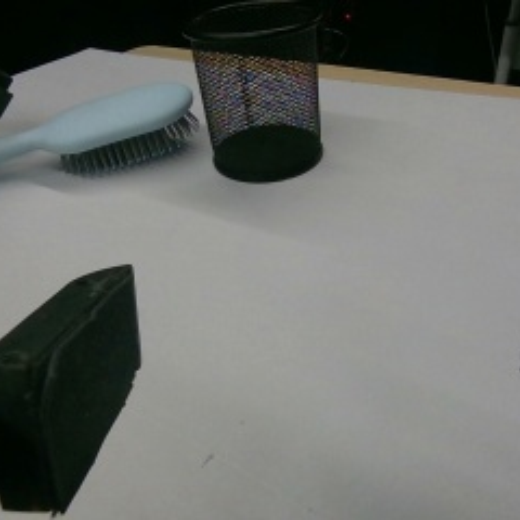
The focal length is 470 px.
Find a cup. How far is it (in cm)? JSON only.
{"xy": [254, 37], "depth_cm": 26.5}
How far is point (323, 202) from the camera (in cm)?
30.3
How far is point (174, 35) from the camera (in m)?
1.590
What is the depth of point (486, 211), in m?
0.282
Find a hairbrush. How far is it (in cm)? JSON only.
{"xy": [128, 126], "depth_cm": 33.6}
